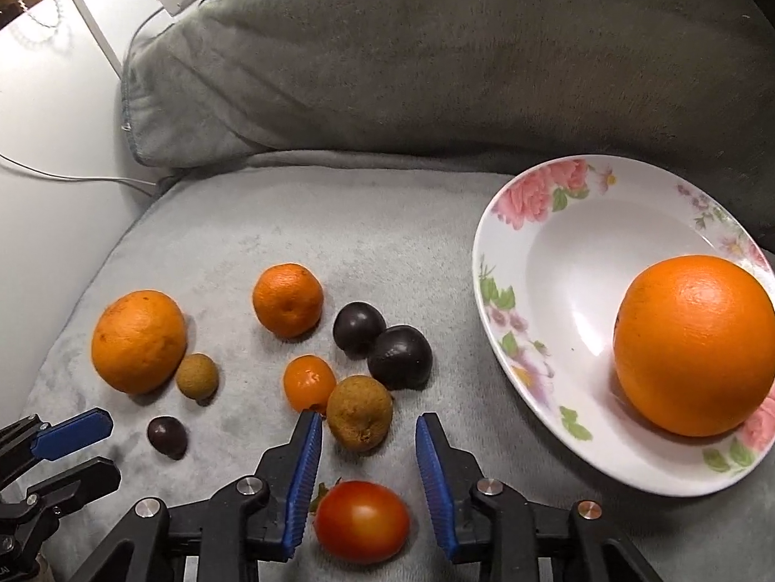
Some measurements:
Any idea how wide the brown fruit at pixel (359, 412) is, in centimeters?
2.6

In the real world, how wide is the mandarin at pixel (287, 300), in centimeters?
3.6

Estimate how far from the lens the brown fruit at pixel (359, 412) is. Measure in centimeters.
12.4

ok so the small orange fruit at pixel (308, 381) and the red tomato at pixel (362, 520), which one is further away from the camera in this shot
small orange fruit

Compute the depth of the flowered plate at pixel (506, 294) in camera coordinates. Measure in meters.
0.129

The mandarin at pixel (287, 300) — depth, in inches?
6.3

